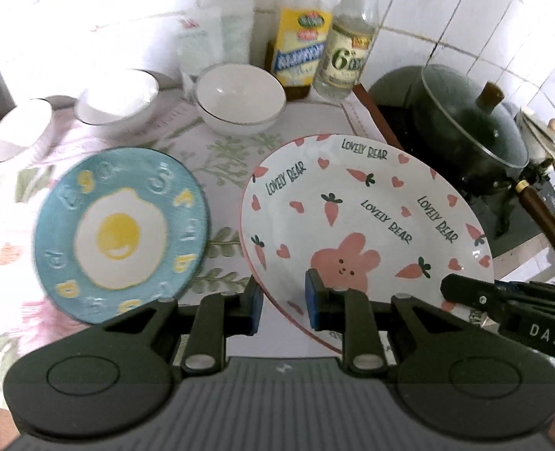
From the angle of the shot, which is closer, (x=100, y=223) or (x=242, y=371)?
(x=242, y=371)

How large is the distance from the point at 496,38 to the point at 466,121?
1.184ft

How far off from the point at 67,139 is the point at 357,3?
0.47m

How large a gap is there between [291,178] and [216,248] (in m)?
0.13

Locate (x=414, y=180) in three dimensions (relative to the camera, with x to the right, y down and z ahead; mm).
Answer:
(118, -38, 225)

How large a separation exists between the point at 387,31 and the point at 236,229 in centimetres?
42.5

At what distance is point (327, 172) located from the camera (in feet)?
0.75

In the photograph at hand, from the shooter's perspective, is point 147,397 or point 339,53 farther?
point 339,53

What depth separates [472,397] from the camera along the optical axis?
0.04m

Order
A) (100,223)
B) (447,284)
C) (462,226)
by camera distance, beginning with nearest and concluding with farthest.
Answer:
(447,284)
(462,226)
(100,223)

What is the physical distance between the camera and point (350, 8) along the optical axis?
0.32 metres

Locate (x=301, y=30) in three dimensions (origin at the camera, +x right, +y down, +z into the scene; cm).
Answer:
(3.1, -25.5, 31.3)

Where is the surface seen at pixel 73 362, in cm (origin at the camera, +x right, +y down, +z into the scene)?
(-5.1, 3.5, 5.2)

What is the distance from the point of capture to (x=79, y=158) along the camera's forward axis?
1.032ft

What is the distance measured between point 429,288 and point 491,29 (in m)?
0.63

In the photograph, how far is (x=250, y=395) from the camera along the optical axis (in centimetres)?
5.2

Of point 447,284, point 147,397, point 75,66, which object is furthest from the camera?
point 75,66

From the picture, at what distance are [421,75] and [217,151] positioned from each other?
1.149 feet

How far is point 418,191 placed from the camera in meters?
0.22

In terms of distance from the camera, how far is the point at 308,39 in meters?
0.33

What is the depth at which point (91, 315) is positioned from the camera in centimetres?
20.9

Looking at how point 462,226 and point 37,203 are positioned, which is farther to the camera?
point 37,203

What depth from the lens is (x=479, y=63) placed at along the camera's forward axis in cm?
47.6
